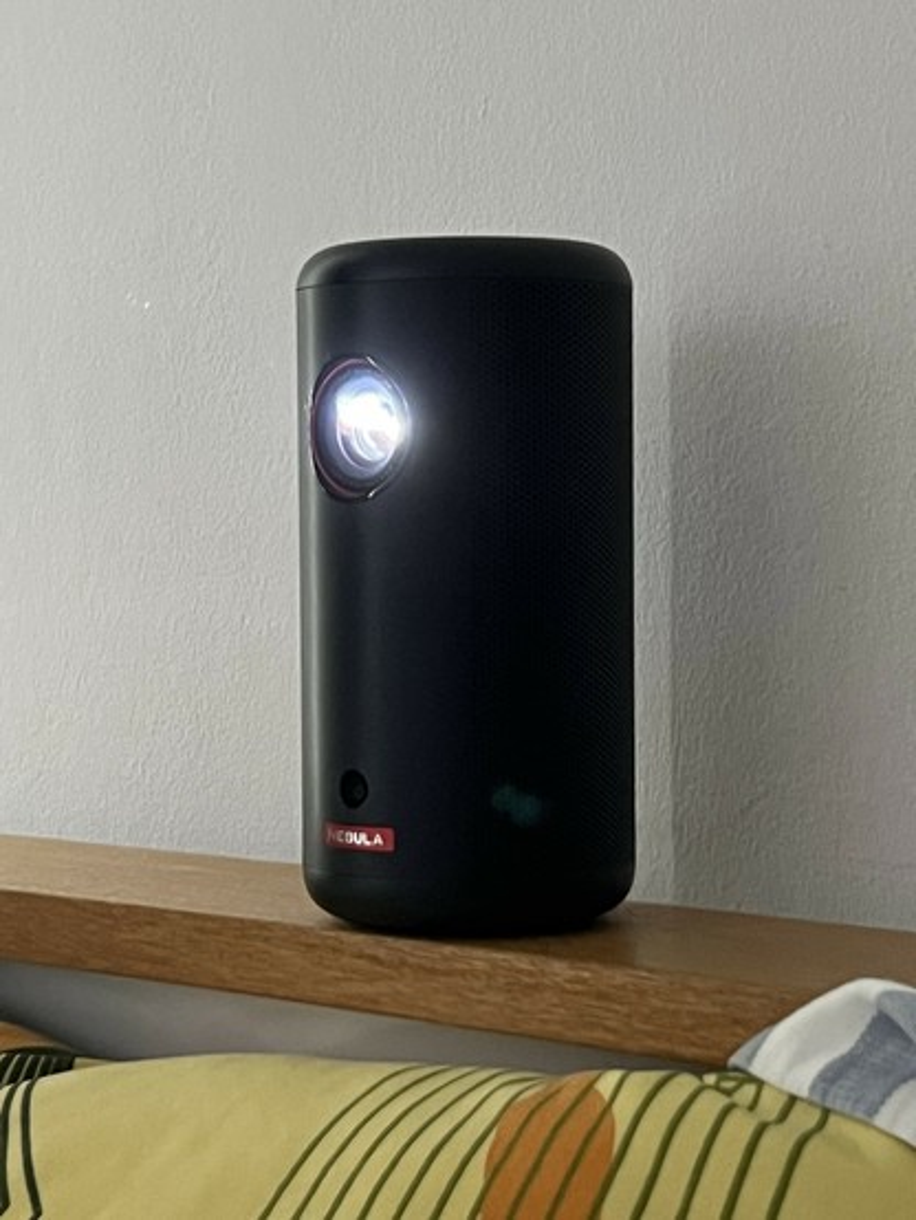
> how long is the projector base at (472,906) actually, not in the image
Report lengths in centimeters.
7.3
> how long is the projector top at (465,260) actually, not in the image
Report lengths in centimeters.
7.5
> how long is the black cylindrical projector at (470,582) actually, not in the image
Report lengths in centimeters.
16.5
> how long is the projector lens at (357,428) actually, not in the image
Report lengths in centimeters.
3.4
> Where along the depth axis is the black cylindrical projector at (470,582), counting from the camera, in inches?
33.4
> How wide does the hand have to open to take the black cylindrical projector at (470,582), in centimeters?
7.7
